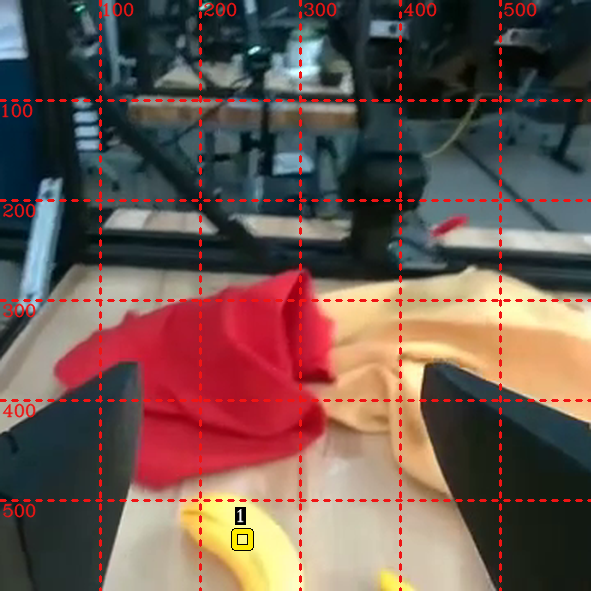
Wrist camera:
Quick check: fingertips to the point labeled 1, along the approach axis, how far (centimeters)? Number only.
14.2

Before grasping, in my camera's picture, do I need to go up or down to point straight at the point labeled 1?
down

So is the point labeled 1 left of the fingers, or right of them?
left

